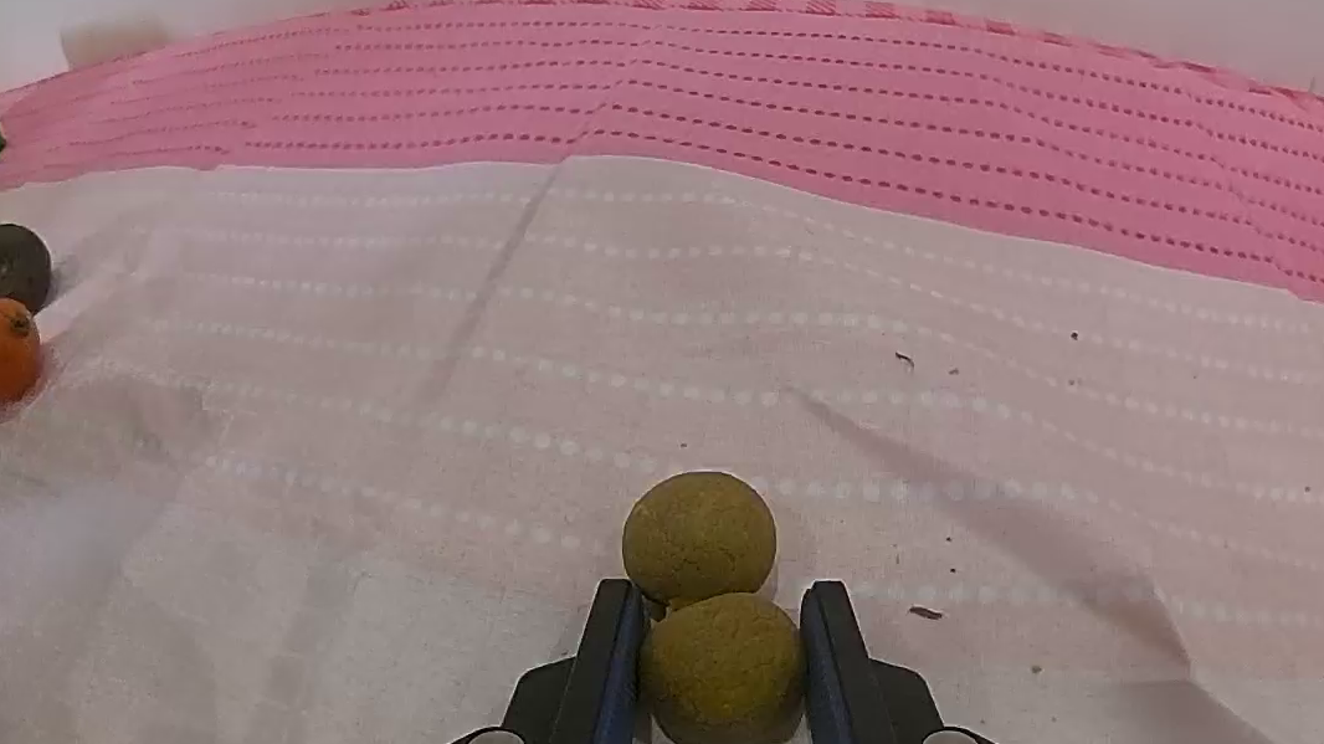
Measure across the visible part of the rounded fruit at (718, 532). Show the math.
Real size ≈ 2.5 cm
Endpoints: (622, 549), (774, 523)
Size in pixels = √((774 - 622)² + (549 - 523)²) = 154 px
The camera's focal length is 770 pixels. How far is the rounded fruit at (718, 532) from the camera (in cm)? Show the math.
Depth = focal length · real size / size in pixels = 770 · 2.5 / 154 = 12.5 cm
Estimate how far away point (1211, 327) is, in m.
0.178
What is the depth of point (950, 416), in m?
0.156
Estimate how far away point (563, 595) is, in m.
0.132
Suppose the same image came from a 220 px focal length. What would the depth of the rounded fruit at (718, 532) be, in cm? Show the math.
Depth = focal length · real size / size in pixels = 220 · 2.5 / 154 = 3.6 cm
